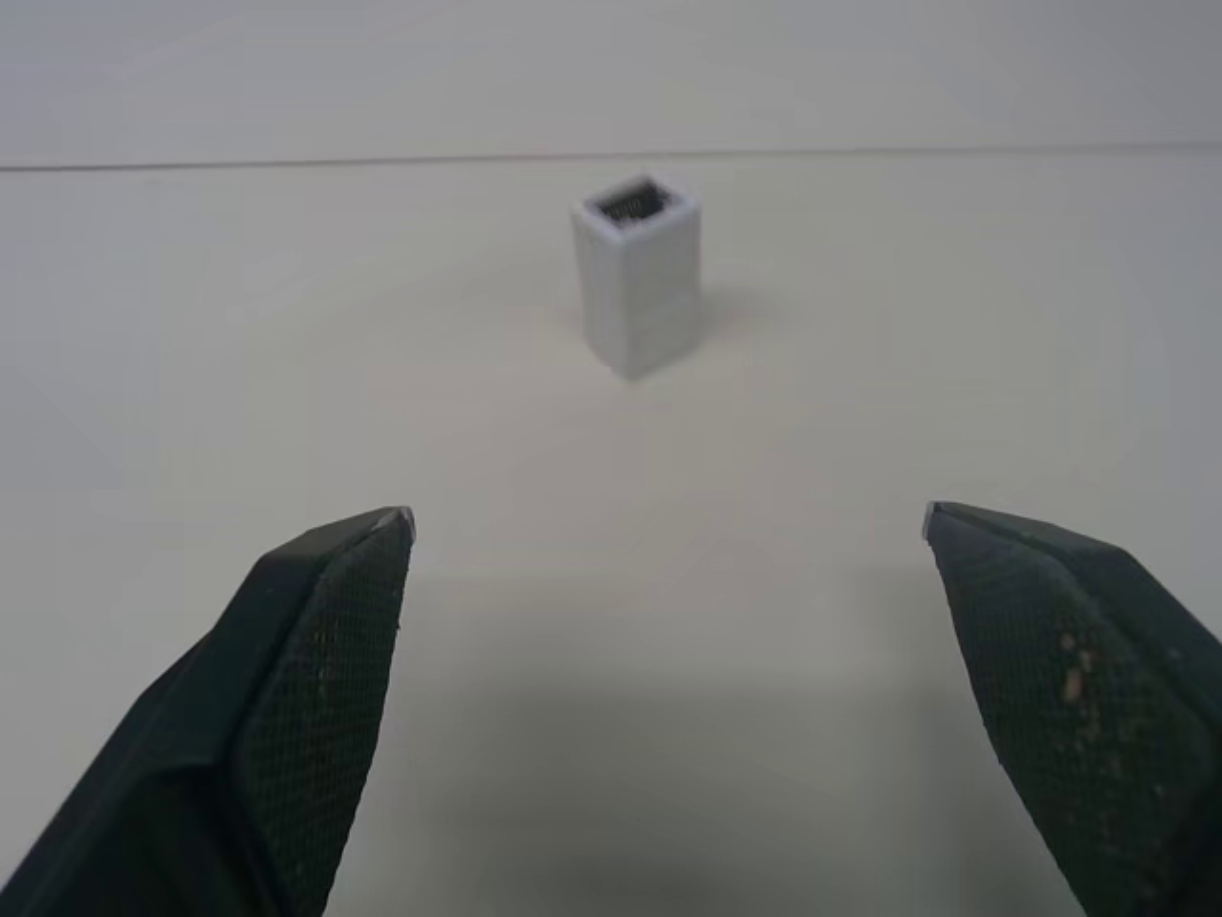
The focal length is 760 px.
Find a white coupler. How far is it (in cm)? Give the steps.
Location: (638, 274)
Opposite edges: (633, 179), (649, 373)
Apparent span = sqrt((649 - 633)^2 + (373 - 179)^2) = 195 px
Real span ≈ 4.1 cm
Distance from the camera = focal length * real span / apparent span = 760 * 4.1 / 195 = 16.0 cm
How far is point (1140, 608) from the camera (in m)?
0.065
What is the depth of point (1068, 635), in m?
0.070
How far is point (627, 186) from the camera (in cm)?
15.2
